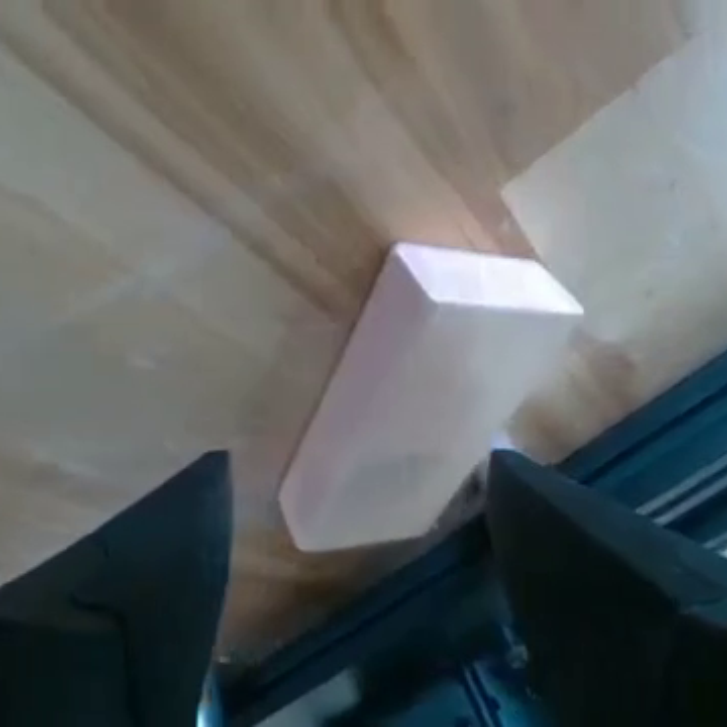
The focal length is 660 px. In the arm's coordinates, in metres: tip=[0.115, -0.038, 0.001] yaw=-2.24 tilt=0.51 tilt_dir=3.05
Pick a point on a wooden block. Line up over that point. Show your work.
Wooden block: pixel (469, 316)
Spot straight below the gripper: (347, 425)
Offset right in the image ≈ 0.017 m
Offset up in the image ≈ 0.024 m
Image right, in the arm's axes = (cos(yaw), sin(yaw)) = (cos(-2.24), sin(-2.24)) = (-0.620, -0.784)
Image up, in the arm's axes = (-sin(yaw), cos(yaw)) = (0.784, -0.620)
Move = offset right × image right + offset up × image up = 0.017 × (-0.620, -0.784) + 0.024 × (0.784, -0.620) = (0.008, -0.028) m
New position = tip + move = (0.115, -0.038) + (0.008, -0.028) = (0.123, -0.066) m
Length of the move = √(0.008² + (-0.028)²) = 0.029 m
Lined up to begin with (within 0.02 m)? 0.029 ≥ 0.02, so no
